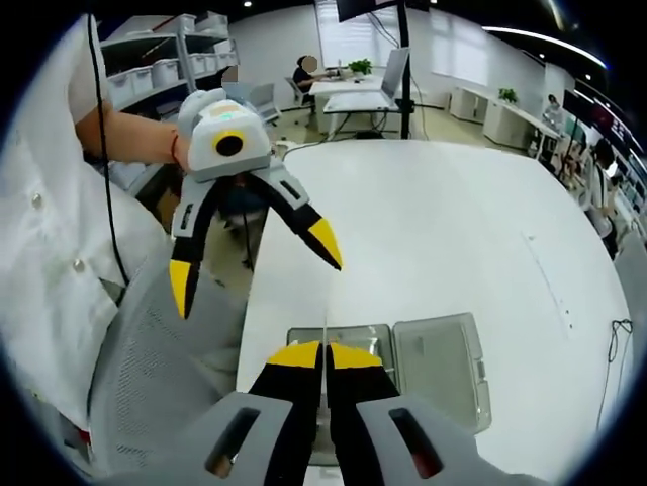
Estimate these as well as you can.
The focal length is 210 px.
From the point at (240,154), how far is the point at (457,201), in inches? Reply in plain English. Around 17.6 inches.
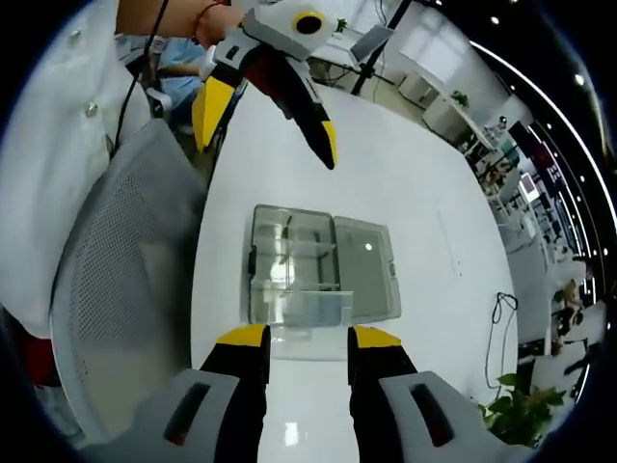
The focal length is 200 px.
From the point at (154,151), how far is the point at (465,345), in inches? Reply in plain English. Around 28.0 inches.
